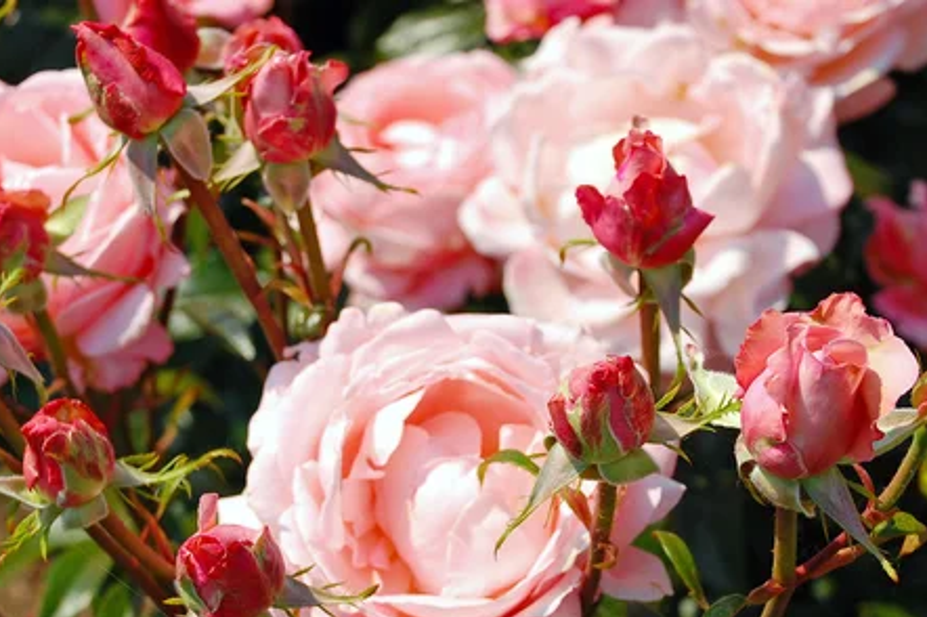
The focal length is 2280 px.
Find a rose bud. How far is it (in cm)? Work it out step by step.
Pixel: (818, 385)
Edge pixels: (753, 458), (879, 320)
Size in the image = sqrt((879 - 753)^2 + (458 - 320)^2) = 187 px
Actual size ≈ 3.7 cm
Depth = focal length * actual size / size in the image = 2280 * 3.7 / 187 = 45.1 cm
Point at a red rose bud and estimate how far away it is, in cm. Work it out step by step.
Pixel: (642, 206)
Edge pixels: (623, 141), (661, 267)
Size in the image = sqrt((661 - 623)^2 + (267 - 141)^2) = 132 px
Actual size ≈ 2.9 cm
Depth = focal length * actual size / size in the image = 2280 * 2.9 / 132 = 50.1 cm
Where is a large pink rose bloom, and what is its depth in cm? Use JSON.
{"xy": [435, 515], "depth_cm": 54.3}
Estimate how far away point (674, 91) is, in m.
0.686
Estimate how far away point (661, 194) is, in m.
0.504
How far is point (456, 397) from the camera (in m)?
0.562
